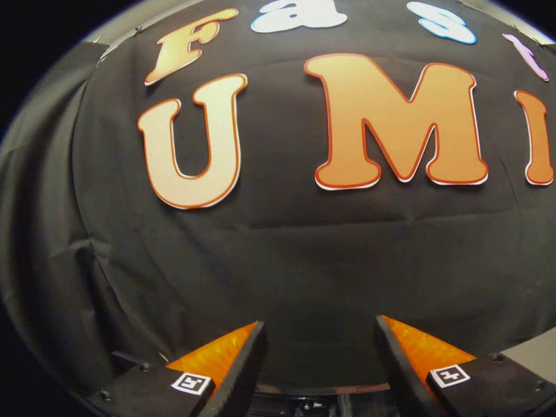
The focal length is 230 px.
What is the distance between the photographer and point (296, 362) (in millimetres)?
543

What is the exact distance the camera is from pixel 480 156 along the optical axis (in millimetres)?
327

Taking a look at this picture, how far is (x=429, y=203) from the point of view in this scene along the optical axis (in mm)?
379

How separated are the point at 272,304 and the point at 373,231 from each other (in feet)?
1.03

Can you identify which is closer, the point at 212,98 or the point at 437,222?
the point at 437,222

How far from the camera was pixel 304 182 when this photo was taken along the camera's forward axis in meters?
0.44

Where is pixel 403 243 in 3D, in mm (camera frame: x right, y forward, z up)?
(251, 406, -78)

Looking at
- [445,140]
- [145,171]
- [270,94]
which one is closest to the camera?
[445,140]

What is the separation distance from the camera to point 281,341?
1.769ft

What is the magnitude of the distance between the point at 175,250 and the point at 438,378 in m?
0.64

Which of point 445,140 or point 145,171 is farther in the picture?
point 145,171

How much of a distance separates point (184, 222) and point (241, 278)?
0.692 ft

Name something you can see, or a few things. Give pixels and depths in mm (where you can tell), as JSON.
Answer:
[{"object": "black cloth wall", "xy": [312, 265], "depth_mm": 467}, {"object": "washing machine", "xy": [318, 408]}]

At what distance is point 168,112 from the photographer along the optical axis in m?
0.50

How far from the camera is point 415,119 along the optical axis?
358 mm

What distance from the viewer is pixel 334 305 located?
1.546 feet

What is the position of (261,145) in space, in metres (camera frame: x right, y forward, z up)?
(-0.036, 0.449, 0.145)

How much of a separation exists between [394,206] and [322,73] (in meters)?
0.35
